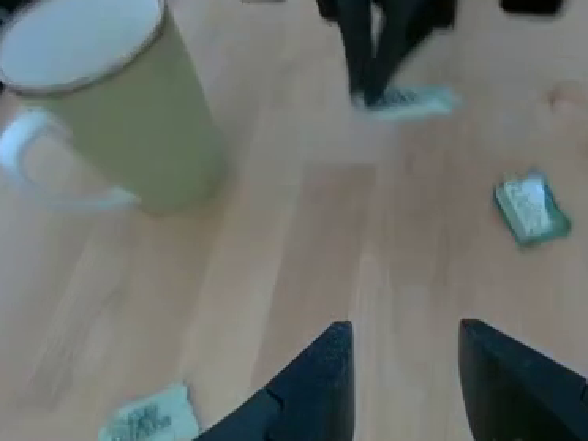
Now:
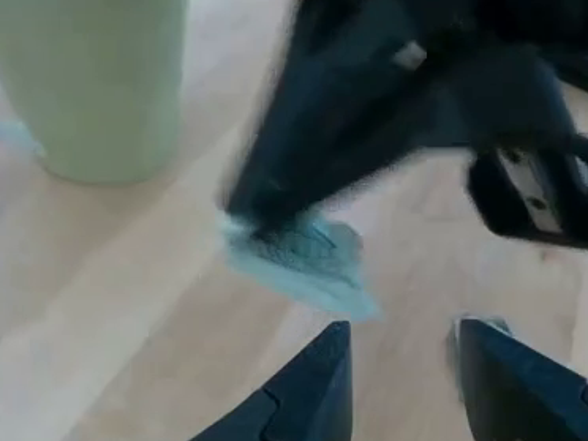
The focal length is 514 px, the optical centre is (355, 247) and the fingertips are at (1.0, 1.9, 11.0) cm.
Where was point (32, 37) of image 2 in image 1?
[102, 128]
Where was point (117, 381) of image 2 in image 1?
[267, 331]
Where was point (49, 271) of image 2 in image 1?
[185, 278]
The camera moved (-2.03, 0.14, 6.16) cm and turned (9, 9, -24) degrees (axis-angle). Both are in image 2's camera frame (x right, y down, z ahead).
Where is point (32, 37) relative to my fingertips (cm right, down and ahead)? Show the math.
Same point in image 1: (102, 128)
Lens distortion: small
Without the rotation = (102, 128) rotated by (-9, -9, 24) degrees = (67, 89)
Shift in y = 89 − 37 = 52 px
Pixels from centre = 89 − 247 = -158 px
Depth = (focal length × move down − pixels from centre × move ahead) / shift = (514 × 0.14 − (-158) × 6.16) / 52 = (71.96 − (-973.28)) / 52 = 1045.24 / 52 = 20.1 cm
Right of the camera ≈ -12.8 cm
Down from the camera ≈ -8.3 cm
Offset = (right, down, depth) − fingertips = (-12.8, -8.3, 20.1) − (1.0, 1.9, 11.0) = (-13.8, -10.2, 9.1) cm
If I closed now, would that point be between the fingertips? no
